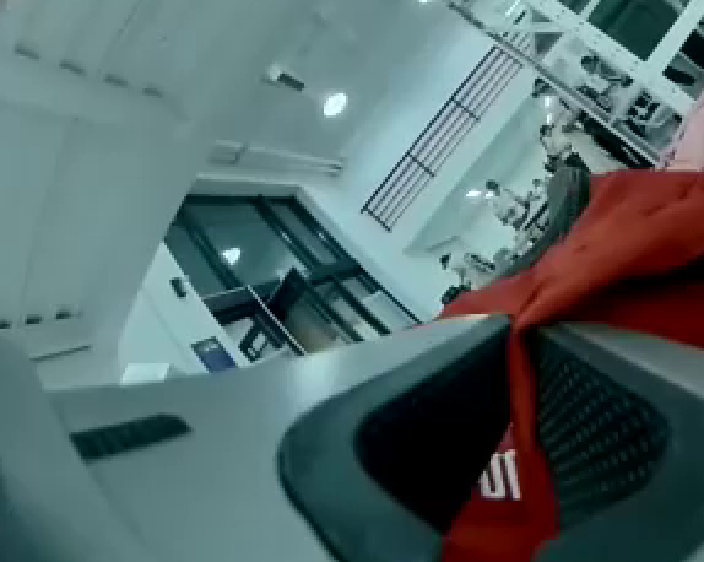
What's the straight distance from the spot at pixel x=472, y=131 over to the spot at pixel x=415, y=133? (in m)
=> From the spot at pixel x=472, y=131 to the spot at pixel x=415, y=133 it is 0.99 m.
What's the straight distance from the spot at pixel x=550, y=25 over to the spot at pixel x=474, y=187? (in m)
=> From the spot at pixel x=550, y=25 to the spot at pixel x=474, y=187 it is 5.01 m.
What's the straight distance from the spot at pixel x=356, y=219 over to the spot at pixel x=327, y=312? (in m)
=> From the spot at pixel x=356, y=219 to the spot at pixel x=327, y=312 it is 2.61 m.
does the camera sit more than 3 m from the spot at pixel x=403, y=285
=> yes
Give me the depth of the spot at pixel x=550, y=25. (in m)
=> Relative to the camera, the spot at pixel x=550, y=25 sits at a depth of 0.76 m.
